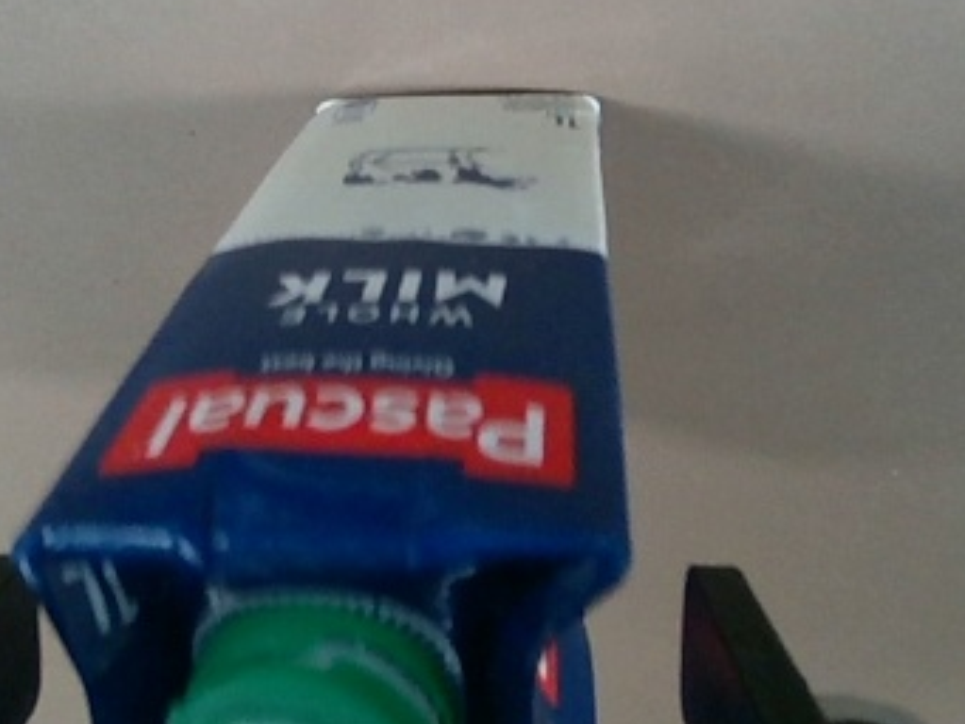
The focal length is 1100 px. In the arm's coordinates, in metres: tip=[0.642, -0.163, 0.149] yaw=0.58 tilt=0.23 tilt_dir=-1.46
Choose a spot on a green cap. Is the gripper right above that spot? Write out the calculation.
Green cap: at (318, 722)
Spot straight below the gripper: (450, 273)
Offset right in the picture ≈ 0.006 m (measured parallel to the ground, though from here the point appears left of the landing spot)
Offset up in the picture ≈ 0.029 m (measured parallel to the ground, though from here the point appears below the landing spot)
Picture right, in the arm's axes = (cos(yaw), sin(yaw)) = (cos(0.58), sin(0.58)) = (0.836, 0.548)
Picture up, in the arm's axes = (-sin(yaw), cos(yaw)) = (-0.548, 0.836)
Move = offset right · picture right + offset up · picture up = 0.006 · (0.836, 0.548) + 0.029 · (-0.548, 0.836) = (-0.011, 0.028) m
Target = tip + move = (0.642, -0.163) + (-0.011, 0.028) = (0.631, -0.135) m
Distance to move = √((-0.011)² + 0.028²) = 0.030 m
Lined up (within 0.02 m)? 0.030 ≥ 0.02, so no
